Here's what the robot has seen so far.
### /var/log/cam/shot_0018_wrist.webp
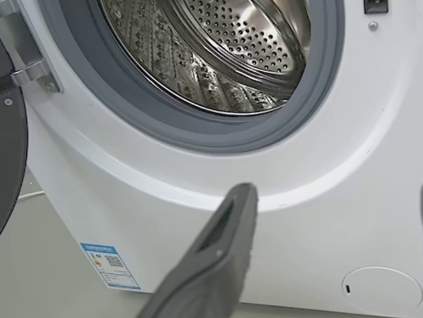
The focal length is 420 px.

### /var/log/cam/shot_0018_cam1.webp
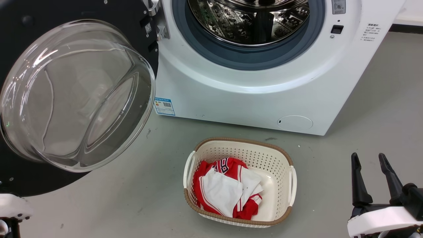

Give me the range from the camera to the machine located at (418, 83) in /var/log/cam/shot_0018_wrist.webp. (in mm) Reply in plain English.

The depth is 362 millimeters.

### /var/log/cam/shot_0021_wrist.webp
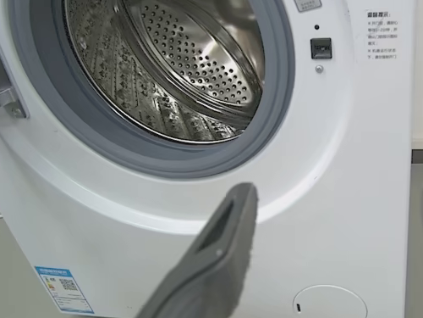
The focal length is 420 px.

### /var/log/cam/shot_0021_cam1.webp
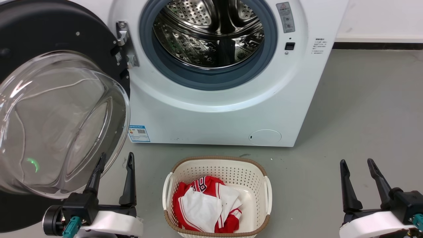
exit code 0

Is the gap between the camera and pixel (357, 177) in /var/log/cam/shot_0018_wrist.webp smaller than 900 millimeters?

yes

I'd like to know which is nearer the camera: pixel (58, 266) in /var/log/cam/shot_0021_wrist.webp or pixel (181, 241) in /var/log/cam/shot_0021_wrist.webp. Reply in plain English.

Pixel (181, 241) in /var/log/cam/shot_0021_wrist.webp, I think.

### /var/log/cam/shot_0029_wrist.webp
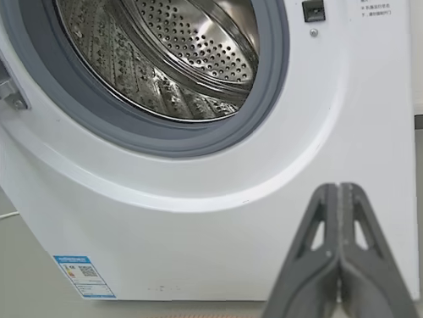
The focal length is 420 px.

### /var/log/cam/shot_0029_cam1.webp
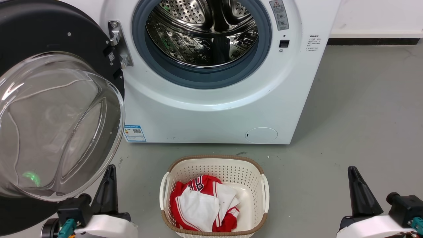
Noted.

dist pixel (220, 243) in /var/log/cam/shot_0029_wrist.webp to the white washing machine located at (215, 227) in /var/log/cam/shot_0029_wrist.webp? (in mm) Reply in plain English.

34 millimeters or so.

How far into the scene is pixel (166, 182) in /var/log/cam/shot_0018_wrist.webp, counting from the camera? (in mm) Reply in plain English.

Maybe 617 millimeters.

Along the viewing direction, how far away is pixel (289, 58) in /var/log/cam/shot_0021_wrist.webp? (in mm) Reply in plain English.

Approximately 461 millimeters.

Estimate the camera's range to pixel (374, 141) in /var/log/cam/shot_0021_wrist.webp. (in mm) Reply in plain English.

Somewhere near 444 millimeters.

